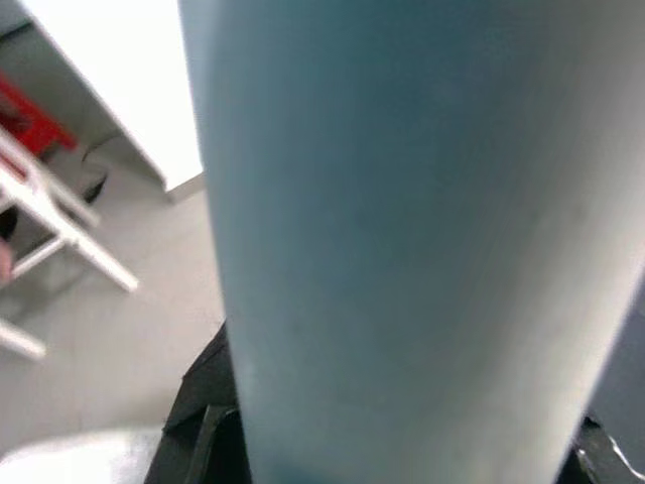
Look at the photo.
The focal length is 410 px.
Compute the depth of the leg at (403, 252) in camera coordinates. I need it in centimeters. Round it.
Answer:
Approximately 5 cm.
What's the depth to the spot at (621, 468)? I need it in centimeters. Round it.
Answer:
Approximately 6 cm.
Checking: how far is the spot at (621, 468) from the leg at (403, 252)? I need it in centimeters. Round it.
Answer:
Approximately 5 cm.
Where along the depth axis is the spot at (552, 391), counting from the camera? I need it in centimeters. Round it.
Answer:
Approximately 6 cm.
